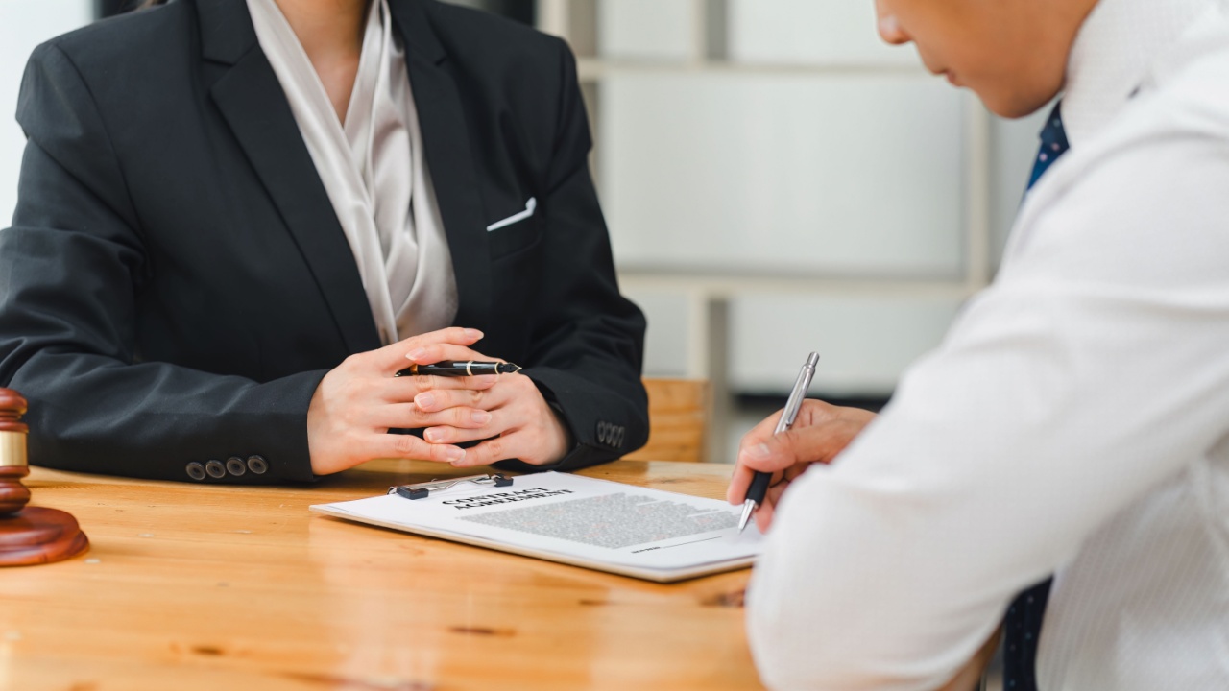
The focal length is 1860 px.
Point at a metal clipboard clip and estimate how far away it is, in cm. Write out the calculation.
Pixel: (446, 485)
Opposite edges: (389, 492), (512, 479)
Span in the image = sqrt((512 - 389)^2 + (492 - 479)^2) = 124 px
Actual span ≈ 9.2 cm
Depth = focal length * actual span / span in the image = 1860 * 9.2 / 124 = 138.0 cm
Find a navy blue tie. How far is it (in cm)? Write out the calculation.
Pixel: (1032, 598)
Opposite edges: (1018, 686), (1057, 106)
Span in the image = sqrt((1057 - 1018)^2 + (686 - 106)^2) = 581 px
Actual span ≈ 33.8 cm
Depth = focal length * actual span / span in the image = 1860 * 33.8 / 581 = 108.2 cm
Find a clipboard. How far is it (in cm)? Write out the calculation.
Pixel: (568, 524)
Opposite edges: (314, 506), (759, 542)
Span in the image = sqrt((759 - 314)^2 + (542 - 506)^2) = 446 px
Actual span ≈ 30.7 cm
Depth = focal length * actual span / span in the image = 1860 * 30.7 / 446 = 128.0 cm
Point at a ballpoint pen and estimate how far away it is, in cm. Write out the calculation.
Pixel: (781, 427)
Opposite edges: (738, 532), (815, 353)
Span in the image = sqrt((815 - 738)^2 + (532 - 353)^2) = 195 px
Actual span ≈ 13.4 cm
Depth = focal length * actual span / span in the image = 1860 * 13.4 / 195 = 127.8 cm
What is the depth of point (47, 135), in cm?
161.4
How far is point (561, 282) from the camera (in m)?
1.838
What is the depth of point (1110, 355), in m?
0.901
